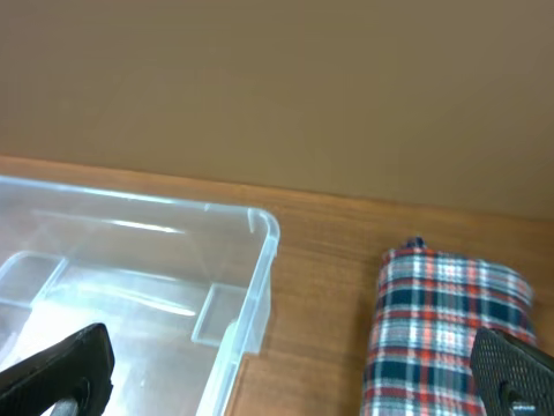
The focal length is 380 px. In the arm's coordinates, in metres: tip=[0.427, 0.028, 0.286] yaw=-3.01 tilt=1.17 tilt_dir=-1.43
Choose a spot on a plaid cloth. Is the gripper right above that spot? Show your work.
Plaid cloth: pixel (449, 294)
Going straight down, the gripper lands: below the image
Error right in the image ≈ 0.141 m
Error up in the image ≈ 0.148 m
Image right, in the arm's axes = (cos(yaw), sin(yaw)) = (cos(-3.01), sin(-3.01)) = (-0.991, -0.131)
Image up, in the arm's axes = (-sin(yaw), cos(yaw)) = (0.131, -0.991)
Move = error right × image right + error up × image up = 0.141 × (-0.991, -0.131) + 0.148 × (0.131, -0.991) = (-0.120, -0.165) m
Target = tip + move = (0.427, 0.028) + (-0.120, -0.165) = (0.307, -0.137) m
Length of the move = √((-0.120)² + (-0.165)²) = 0.204 m
Lined up (within 0.02 m)? 0.204 ≥ 0.02, so no
